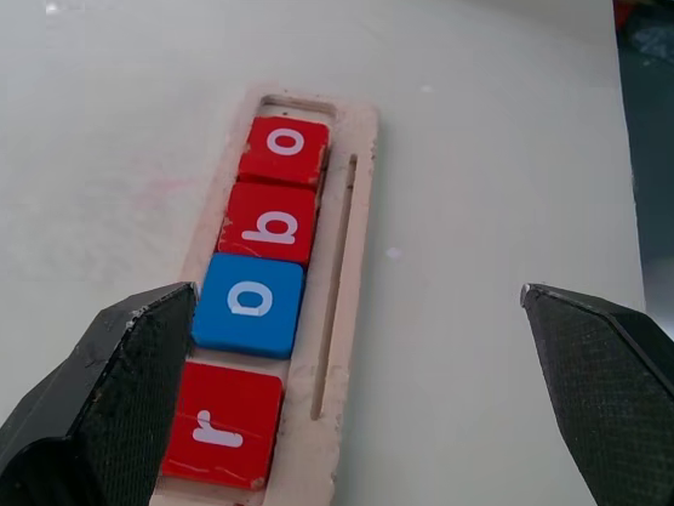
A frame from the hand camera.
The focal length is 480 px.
Determine whether pixel (x=306, y=459) or the tray located at (x=343, y=273) is closer to the camera.
Answer:
pixel (x=306, y=459)
Which is nearer to the camera, would you say: pixel (x=474, y=288) or pixel (x=132, y=360)?
Answer:
pixel (x=132, y=360)
For this image, is the camera closer to pixel (x=152, y=427) or not, when compared with pixel (x=326, y=229)? Write 1 for yes and 0 for no.
Answer:
1
What's the range from the camera to pixel (x=387, y=470)? A rough figure will do.
Answer:
140 millimeters
From this vantage point, how far off is pixel (x=284, y=152)? A rough figure will do.
Answer:
188 millimeters
